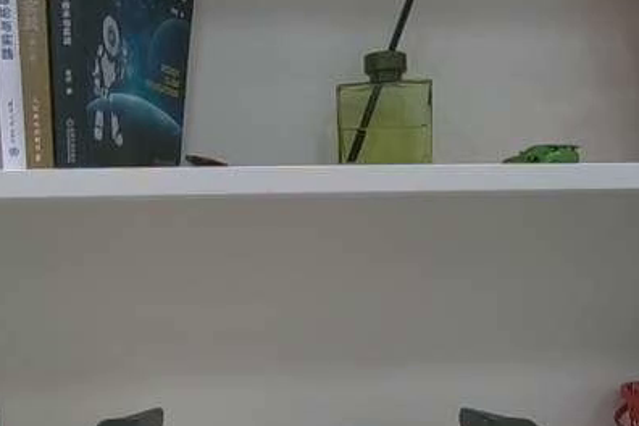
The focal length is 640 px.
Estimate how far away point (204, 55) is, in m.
0.634
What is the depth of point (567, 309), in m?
0.703
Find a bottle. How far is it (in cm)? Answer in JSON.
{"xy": [397, 136], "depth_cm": 59.8}
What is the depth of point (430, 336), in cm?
69.1
